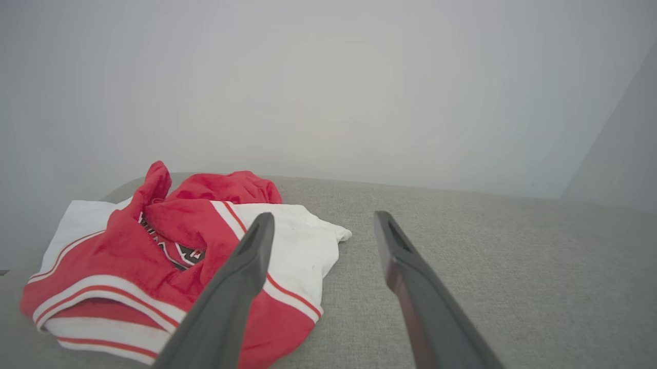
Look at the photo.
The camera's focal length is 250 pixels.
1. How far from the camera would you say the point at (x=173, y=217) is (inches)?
9.3 in.
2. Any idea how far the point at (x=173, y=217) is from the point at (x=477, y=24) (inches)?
22.8 in.
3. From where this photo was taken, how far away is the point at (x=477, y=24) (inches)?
18.2 in.
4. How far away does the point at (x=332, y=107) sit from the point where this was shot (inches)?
21.3 in.
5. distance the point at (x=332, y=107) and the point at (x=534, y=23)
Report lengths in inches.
16.4 in.
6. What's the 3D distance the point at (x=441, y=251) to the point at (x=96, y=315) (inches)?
12.6 in.
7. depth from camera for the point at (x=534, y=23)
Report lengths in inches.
18.3 in.
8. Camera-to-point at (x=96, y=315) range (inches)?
7.0 in.
